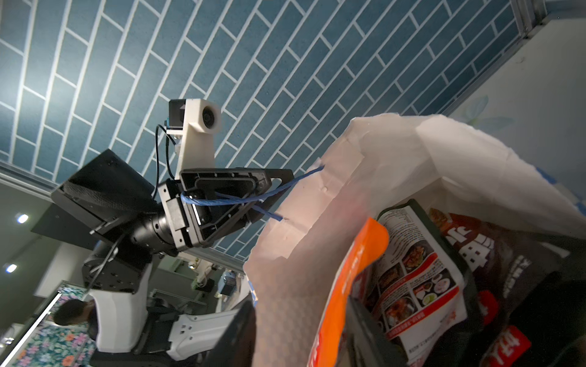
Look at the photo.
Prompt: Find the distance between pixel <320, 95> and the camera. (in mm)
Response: Roughly 502 millimetres.

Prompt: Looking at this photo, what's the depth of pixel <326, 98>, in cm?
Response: It's roughly 50.8 centimetres from the lens.

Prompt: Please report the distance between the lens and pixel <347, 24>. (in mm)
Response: Somewhere near 432 millimetres.

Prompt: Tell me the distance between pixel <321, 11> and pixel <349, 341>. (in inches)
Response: 20.2 inches or so.

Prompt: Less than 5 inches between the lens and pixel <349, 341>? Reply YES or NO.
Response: YES

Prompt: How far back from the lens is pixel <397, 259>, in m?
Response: Its depth is about 0.191 metres.

